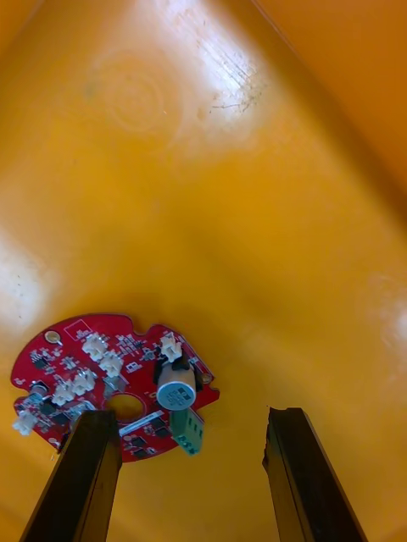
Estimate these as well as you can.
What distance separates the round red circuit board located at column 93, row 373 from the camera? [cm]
It's roughly 14.8 cm from the lens.
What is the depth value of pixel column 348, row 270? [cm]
Somewhere near 14.1 cm.
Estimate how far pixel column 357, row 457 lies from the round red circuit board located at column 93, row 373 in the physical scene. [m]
The distance is about 0.140 m.
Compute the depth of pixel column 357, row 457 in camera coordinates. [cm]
Close to 17.0 cm.
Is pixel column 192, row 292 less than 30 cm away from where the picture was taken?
Yes
